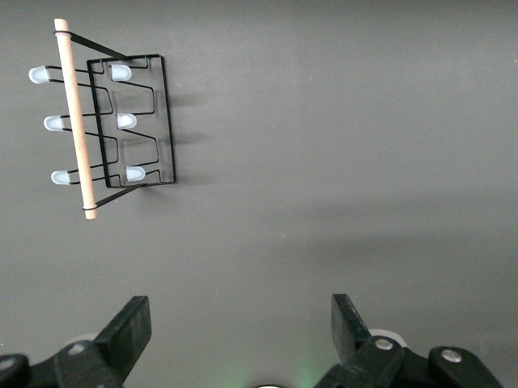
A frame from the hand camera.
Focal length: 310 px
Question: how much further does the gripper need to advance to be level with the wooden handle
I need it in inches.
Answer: 9.1 in

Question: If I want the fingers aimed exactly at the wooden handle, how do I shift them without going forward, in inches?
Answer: left: 9.0 in and up: 9.9 in

